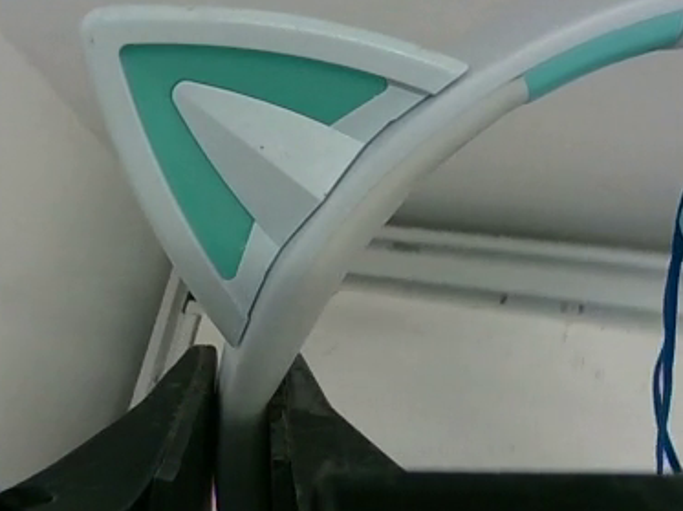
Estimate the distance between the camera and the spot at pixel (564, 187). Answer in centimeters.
47.1 centimeters or so.
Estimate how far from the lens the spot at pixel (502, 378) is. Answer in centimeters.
45.6 centimeters.
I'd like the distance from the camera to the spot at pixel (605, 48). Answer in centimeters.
Maybe 10.1 centimeters.
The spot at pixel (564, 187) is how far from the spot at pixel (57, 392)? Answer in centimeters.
I get 38.5 centimeters.
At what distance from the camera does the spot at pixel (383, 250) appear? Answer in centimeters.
Depth: 52.8 centimeters.
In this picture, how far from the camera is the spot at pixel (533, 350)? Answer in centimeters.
Estimated at 46.0 centimeters.
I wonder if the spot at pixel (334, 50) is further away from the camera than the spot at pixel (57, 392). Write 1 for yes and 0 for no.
0
